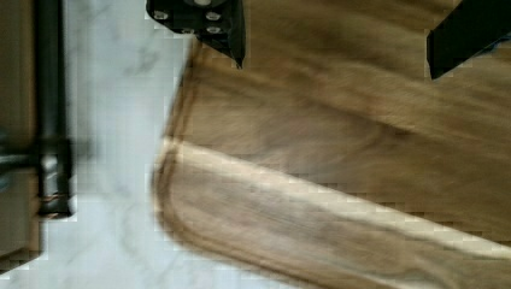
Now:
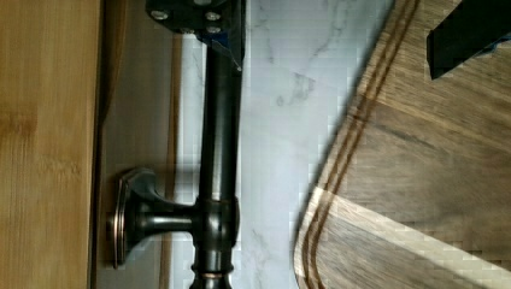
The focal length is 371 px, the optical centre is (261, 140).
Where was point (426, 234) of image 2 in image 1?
[257, 164]
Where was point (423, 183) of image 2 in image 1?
[248, 126]
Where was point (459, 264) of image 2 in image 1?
[283, 187]
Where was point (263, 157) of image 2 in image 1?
[118, 121]
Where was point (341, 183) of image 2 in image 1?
[185, 132]
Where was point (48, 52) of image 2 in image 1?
out of view
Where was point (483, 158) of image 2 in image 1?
[291, 101]
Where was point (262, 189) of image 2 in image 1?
[119, 150]
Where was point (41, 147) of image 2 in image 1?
out of view
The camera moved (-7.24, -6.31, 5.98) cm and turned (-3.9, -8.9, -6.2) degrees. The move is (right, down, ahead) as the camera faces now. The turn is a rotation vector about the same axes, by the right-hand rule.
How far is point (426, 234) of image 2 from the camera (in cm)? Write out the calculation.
Same point in image 1: (257, 164)
Lens distortion: small
With the camera's turn undone = (257, 164) rotated by (3.9, 8.9, 6.2) degrees = (314, 141)
Disparity in x = 314 − 426 = -112 px
Pixels from centre = 314 − 261 = 53 px
Depth = (focal length × move right − pixels from centre × move ahead) / disparity = (371 × (-7.24) − 53 × 5.98) / (-112) = (-2686.04 − 316.94) / (-112) = -3002.98 / (-112) = 26.8 cm
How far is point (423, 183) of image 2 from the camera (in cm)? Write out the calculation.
Same point in image 1: (248, 126)
Lens distortion: small
With the camera's turn undone = (248, 126) rotated by (3.9, 8.9, 6.2) degrees = (309, 102)
Disparity in x = 309 − 423 = -114 px
Pixels from centre = 309 − 261 = 48 px
Depth = (focal length × move right − pixels from centre × move ahead) / disparity = (371 × (-7.24) − 48 × 5.98) / (-114) = (-2686.04 − 287.04) / (-114) = -2973.08 / (-114) = 26.1 cm
